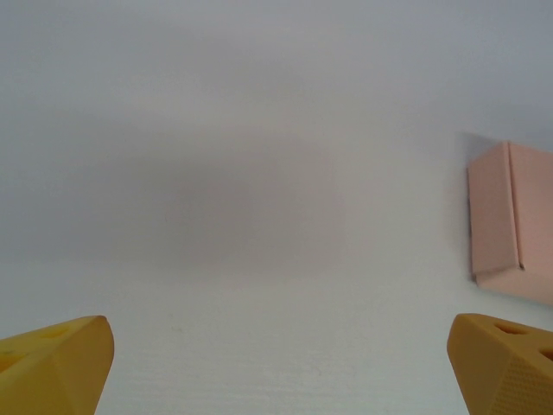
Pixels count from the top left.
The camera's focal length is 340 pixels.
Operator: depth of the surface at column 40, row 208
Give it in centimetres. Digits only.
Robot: 21.4
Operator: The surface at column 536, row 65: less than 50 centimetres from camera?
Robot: Yes
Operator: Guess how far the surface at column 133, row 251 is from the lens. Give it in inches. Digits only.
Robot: 8.6
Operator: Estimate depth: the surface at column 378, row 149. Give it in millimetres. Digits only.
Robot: 286
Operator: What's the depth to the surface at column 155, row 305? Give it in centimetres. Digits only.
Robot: 21.1
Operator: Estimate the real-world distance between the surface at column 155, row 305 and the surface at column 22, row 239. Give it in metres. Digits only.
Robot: 0.091
